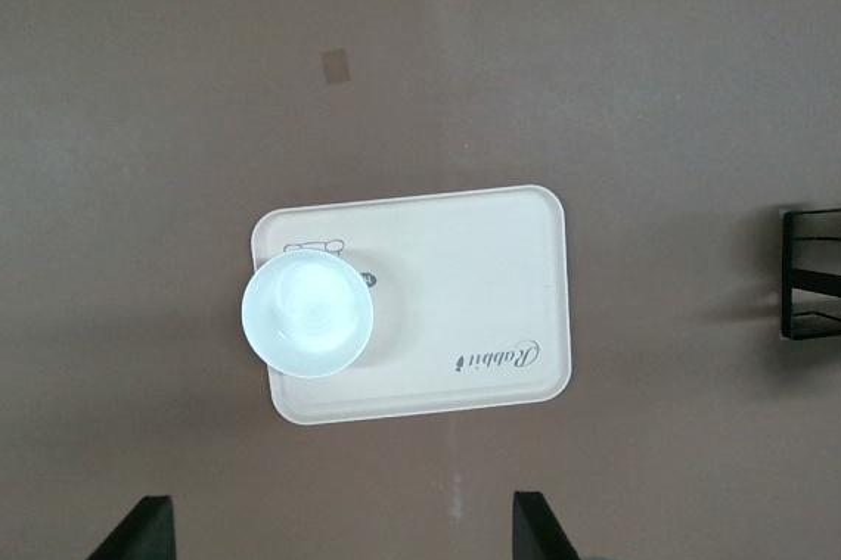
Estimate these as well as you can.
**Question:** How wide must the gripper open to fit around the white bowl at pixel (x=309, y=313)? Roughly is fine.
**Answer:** Roughly 12 cm.

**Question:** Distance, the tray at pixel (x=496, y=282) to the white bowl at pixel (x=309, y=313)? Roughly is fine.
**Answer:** About 19 cm.

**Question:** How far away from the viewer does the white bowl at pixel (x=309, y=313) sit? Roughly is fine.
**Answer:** The camera is 56 cm from the white bowl at pixel (x=309, y=313).

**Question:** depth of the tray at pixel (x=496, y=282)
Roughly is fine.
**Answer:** 57 cm, roughly.

